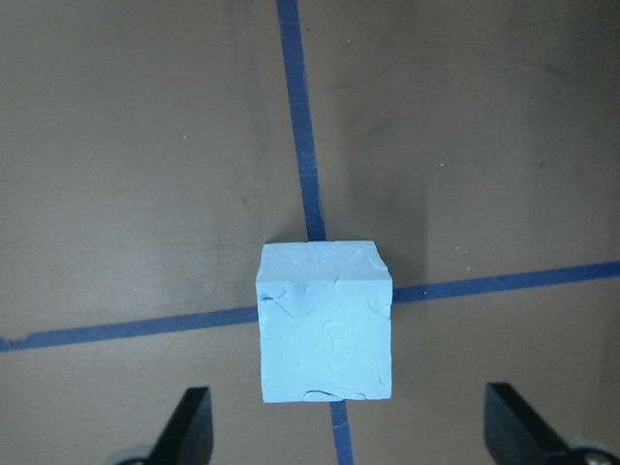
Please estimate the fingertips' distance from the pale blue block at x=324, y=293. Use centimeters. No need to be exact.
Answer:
5 centimetres from the fingertips.
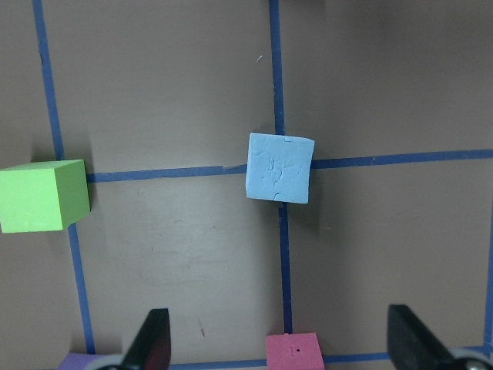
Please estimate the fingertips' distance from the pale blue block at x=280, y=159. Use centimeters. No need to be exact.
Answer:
19 centimetres from the fingertips.
